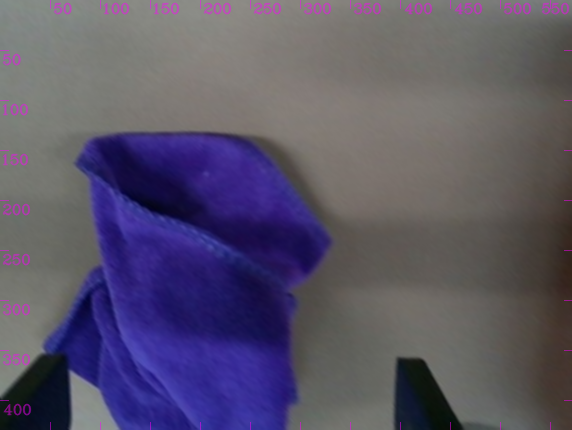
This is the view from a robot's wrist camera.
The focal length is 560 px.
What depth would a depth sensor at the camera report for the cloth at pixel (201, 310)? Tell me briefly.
The cloth at pixel (201, 310) sits 19.5 cm from the camera.
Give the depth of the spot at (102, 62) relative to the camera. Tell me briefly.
The camera depth at the spot at (102, 62) is 20.9 cm.
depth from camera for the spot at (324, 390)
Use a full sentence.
The spot at (324, 390) appears at a camera distance of 28.0 cm.
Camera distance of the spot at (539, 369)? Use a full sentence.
The spot at (539, 369) lies at roughly 27.1 cm from the camera.
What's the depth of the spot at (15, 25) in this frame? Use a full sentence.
The range from the camera to the spot at (15, 25) is 20.4 cm.
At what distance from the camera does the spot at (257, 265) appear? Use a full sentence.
The spot at (257, 265) appears at a camera distance of 19.2 cm.
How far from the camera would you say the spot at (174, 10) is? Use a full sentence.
The spot at (174, 10) appears at a camera distance of 20.0 cm.
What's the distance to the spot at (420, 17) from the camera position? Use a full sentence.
From where the picture was taken, the spot at (420, 17) is about 19.9 cm away.
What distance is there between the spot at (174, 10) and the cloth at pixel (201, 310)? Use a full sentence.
The 3D distance between the spot at (174, 10) and the cloth at pixel (201, 310) comes to 11.0 cm.
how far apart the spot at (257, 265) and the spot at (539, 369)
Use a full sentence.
From the spot at (257, 265) to the spot at (539, 369) it is 16.1 cm.
